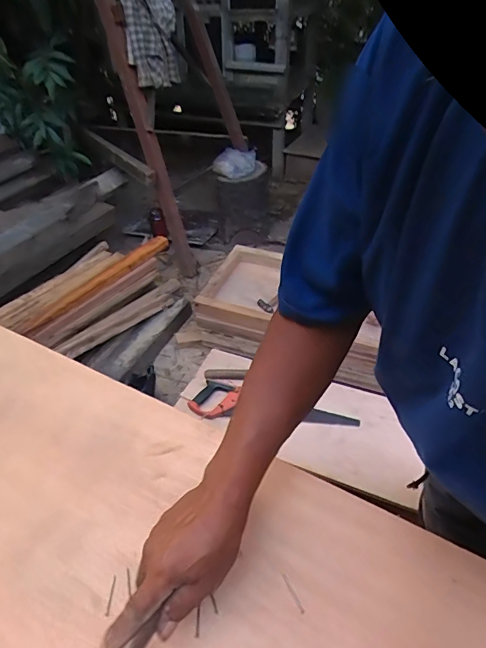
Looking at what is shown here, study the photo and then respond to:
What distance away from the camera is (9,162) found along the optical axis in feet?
6.25

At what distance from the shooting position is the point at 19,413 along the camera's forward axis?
2.104ft

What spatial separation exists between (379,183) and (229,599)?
43.8 centimetres

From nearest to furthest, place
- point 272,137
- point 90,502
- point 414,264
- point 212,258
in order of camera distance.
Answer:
point 414,264, point 90,502, point 212,258, point 272,137

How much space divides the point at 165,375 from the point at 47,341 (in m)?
0.46

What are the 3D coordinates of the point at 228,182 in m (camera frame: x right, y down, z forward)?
(-0.072, -0.669, 2.000)

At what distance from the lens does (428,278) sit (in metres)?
0.26

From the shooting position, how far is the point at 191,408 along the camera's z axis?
1.30m

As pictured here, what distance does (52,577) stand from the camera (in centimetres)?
47.8

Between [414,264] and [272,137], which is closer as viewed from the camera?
[414,264]

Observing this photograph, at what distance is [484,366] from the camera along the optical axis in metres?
0.25

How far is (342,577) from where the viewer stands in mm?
480

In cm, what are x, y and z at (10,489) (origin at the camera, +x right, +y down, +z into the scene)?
(-30.1, 21.4, 55.1)

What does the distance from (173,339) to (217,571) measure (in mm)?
1402

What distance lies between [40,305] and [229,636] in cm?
140.0

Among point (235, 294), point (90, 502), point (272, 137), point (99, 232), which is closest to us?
point (90, 502)

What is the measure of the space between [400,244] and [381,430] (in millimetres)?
1030

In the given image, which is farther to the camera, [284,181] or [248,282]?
[284,181]

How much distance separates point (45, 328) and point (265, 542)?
1.24m

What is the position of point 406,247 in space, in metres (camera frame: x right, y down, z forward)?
(0.103, -0.048, 0.273)

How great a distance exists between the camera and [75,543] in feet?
1.66

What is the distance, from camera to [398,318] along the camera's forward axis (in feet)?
1.00

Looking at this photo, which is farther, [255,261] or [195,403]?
[255,261]
